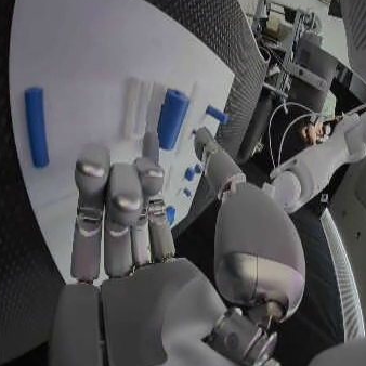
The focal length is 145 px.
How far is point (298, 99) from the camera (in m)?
0.907
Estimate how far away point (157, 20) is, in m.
0.119
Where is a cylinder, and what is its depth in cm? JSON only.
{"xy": [171, 116], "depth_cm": 16.5}
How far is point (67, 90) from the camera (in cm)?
9.3
